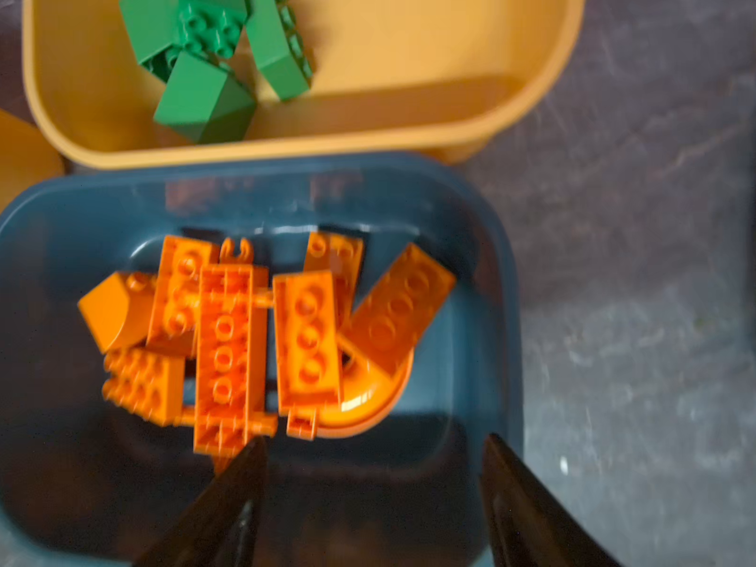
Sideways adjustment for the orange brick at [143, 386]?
Looks like 5.1 in left.
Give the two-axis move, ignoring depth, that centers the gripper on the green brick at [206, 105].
Jog 3.5 in left and 3.5 in up.
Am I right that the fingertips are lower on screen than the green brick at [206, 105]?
Yes.
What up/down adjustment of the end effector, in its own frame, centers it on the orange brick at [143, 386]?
Move 1.8 in down.
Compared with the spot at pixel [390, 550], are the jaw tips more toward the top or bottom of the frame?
The jaw tips are nearer the top of the frame than the spot at pixel [390, 550].
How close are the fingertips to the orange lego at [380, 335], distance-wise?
Approximately 2.5 in.
